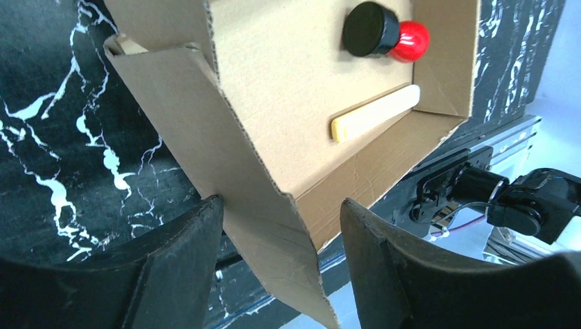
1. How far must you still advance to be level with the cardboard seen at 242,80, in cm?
9.0 cm.
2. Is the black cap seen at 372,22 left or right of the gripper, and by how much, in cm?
Right 6.8 cm.
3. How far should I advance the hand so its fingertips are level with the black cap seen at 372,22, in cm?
14.3 cm.
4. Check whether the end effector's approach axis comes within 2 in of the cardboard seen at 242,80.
Yes.
